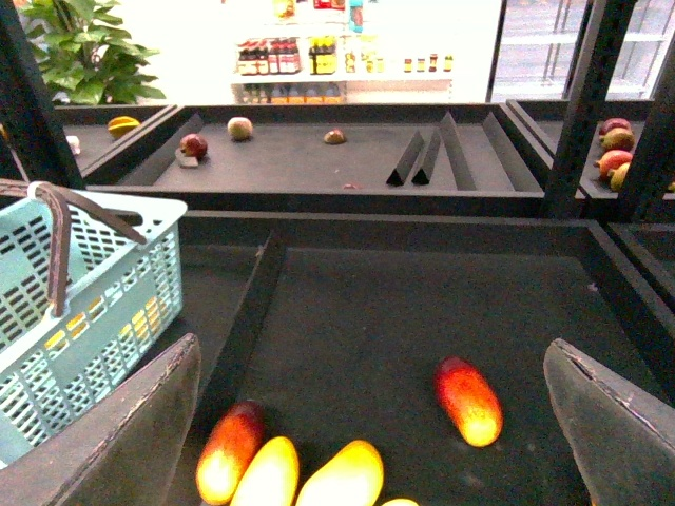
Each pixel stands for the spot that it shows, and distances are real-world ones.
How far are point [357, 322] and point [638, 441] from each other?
about 0.623 metres
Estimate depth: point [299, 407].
about 0.554 metres
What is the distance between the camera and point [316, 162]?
about 1.261 metres
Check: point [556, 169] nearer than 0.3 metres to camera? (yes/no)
no
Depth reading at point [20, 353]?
about 0.373 metres
